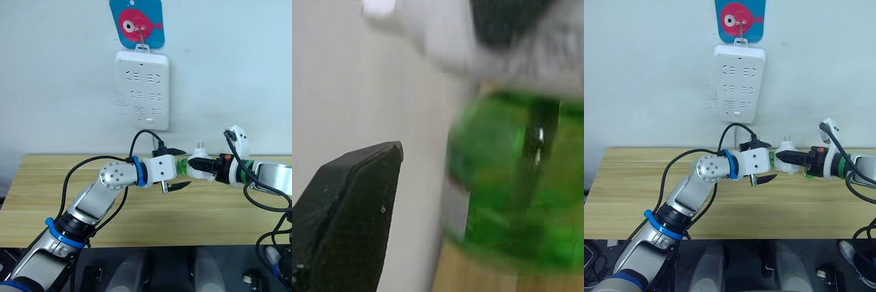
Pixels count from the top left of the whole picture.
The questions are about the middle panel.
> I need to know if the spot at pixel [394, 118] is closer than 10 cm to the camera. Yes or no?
no
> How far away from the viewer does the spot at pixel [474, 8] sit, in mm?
70 mm
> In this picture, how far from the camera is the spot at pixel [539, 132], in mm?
79 mm
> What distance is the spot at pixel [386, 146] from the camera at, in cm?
9.9 cm
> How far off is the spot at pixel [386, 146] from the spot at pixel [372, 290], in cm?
3.1 cm
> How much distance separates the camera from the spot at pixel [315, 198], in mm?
76 mm
